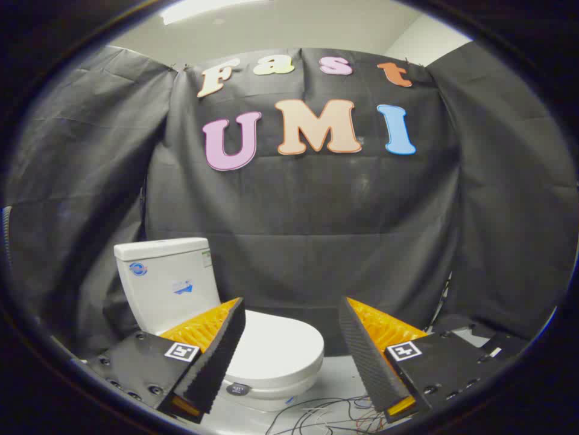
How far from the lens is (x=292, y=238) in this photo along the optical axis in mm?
829

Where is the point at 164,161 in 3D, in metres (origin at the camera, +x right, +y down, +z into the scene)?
(-0.651, -0.340, 0.846)

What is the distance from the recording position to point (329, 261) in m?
0.82

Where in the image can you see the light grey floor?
(342, 377)

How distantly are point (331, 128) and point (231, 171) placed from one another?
19.16 inches

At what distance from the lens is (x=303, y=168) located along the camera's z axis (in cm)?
79.8

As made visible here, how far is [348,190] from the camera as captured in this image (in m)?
0.79

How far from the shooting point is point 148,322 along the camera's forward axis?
1.254 ft

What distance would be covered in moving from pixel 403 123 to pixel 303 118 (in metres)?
0.49

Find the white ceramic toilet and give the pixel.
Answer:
[274, 348]

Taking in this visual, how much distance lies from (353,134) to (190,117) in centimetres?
84.5

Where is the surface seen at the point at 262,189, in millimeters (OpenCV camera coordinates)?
(-117, -137, 826)

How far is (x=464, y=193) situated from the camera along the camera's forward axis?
2.367 feet

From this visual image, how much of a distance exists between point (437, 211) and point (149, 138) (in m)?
1.53

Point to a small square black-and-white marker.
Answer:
(182, 351)

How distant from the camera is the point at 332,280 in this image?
822mm

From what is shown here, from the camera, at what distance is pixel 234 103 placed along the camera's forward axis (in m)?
0.80
